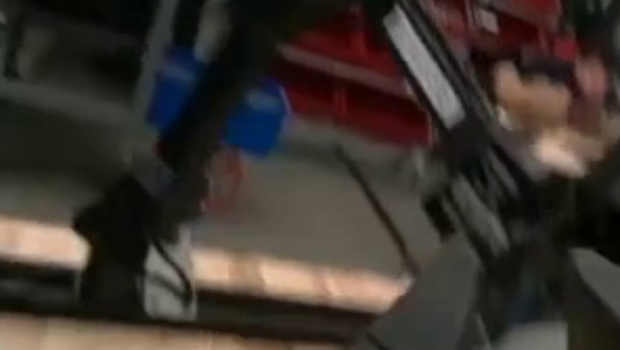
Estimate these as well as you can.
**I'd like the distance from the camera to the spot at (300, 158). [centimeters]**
387.6 cm

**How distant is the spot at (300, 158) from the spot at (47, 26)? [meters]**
1.376 m

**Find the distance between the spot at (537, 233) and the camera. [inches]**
15.9 in

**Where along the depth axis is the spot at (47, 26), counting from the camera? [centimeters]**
324.0 cm

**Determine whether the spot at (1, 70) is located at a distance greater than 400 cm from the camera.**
no

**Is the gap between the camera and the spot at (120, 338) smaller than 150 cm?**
yes

